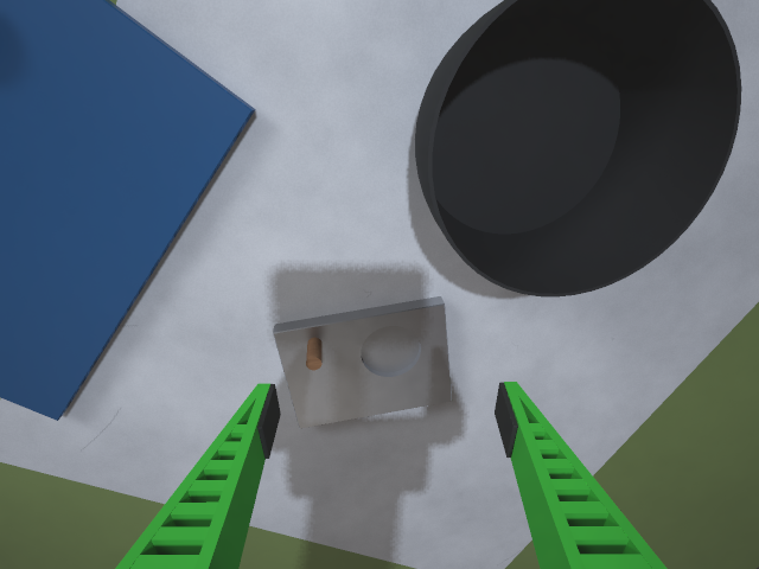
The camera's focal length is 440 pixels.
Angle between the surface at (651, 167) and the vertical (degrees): 7
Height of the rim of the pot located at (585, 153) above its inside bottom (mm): 57
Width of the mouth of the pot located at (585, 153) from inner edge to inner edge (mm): 110
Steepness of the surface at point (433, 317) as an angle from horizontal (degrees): 0
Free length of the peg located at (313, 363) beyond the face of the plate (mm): 19
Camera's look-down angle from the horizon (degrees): 64
